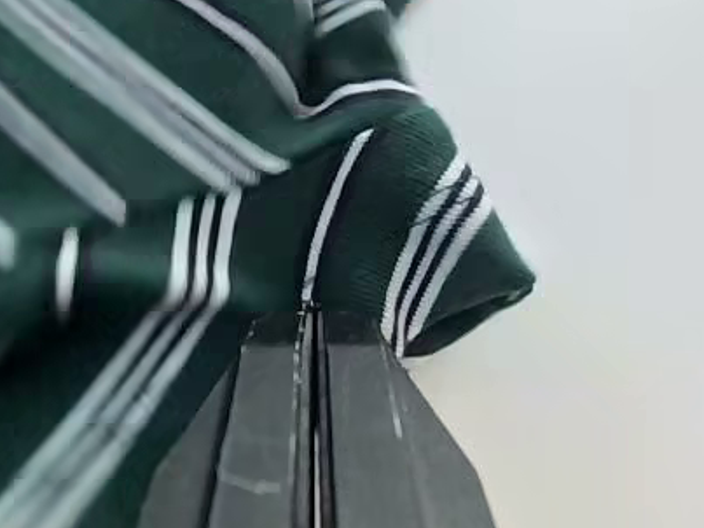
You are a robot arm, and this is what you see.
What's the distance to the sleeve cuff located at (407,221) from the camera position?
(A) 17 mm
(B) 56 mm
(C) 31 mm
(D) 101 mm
D
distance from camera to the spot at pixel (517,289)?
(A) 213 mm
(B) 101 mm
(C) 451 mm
B
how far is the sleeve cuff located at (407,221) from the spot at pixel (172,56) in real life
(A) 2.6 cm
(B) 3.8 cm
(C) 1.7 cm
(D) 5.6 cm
D
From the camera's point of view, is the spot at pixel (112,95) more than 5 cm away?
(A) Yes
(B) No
A
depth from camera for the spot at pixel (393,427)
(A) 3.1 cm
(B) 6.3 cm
B
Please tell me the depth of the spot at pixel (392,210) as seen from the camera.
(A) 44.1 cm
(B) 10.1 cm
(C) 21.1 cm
B
